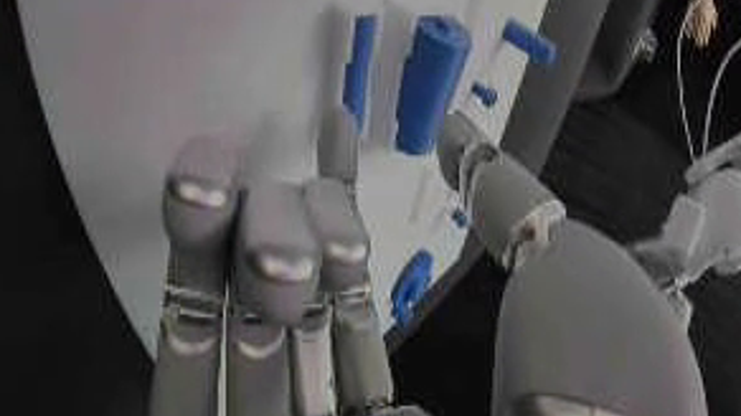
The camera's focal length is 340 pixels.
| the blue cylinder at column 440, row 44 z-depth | 15.1 centimetres |
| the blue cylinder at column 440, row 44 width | 2.6 centimetres |
